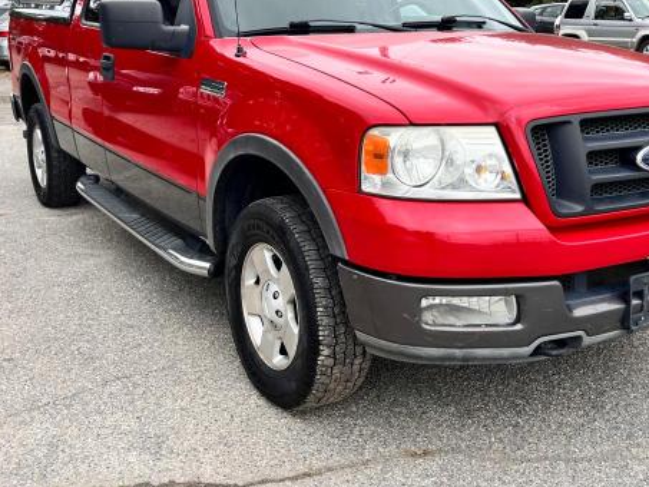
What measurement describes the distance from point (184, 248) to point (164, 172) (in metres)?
0.39

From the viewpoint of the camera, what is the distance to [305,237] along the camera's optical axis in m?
2.89

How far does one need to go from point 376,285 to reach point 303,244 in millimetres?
380

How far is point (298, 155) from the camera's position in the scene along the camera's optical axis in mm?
2858

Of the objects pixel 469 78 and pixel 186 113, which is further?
pixel 186 113

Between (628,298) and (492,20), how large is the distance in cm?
194

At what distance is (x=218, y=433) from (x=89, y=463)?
475mm

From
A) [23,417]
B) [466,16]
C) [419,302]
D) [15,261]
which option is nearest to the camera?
[419,302]

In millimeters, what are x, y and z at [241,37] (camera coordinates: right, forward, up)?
(-354, 3488, 876)

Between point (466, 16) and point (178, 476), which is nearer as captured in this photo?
point (178, 476)

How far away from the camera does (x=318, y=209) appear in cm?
278

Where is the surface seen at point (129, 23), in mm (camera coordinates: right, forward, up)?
(-811, 3413, 916)

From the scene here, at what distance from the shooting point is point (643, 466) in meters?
2.84

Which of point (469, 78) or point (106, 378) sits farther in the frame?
point (106, 378)

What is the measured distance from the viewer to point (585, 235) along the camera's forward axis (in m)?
2.62

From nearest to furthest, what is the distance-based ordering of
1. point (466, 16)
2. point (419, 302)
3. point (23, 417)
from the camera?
point (419, 302)
point (23, 417)
point (466, 16)

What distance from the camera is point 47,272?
5.00m

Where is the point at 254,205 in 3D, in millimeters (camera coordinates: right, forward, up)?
(-270, 3145, 146)

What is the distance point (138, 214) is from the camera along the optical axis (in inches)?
186

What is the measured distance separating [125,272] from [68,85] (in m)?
1.33

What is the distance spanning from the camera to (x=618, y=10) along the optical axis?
21.2 meters

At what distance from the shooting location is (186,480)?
278 cm

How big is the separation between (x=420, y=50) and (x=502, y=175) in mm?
831
